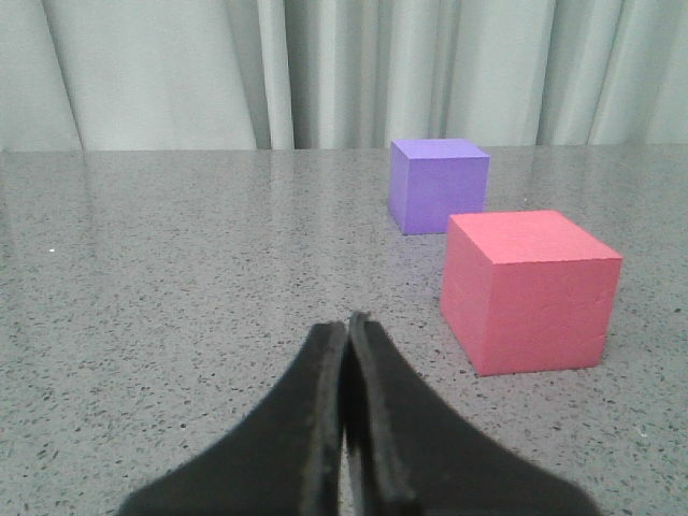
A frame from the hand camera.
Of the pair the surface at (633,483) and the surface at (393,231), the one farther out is the surface at (393,231).
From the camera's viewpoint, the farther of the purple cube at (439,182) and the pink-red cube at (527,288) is the purple cube.
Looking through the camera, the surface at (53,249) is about 37 cm away.
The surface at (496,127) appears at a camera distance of 67 cm.
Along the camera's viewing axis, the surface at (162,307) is 30 cm out.
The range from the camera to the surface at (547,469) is 19 cm.
